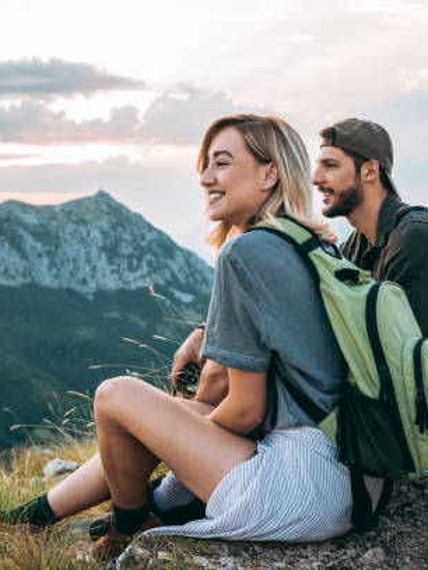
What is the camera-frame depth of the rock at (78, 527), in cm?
335.7
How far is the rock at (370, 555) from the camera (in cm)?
262.3
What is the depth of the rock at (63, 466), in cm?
530.1
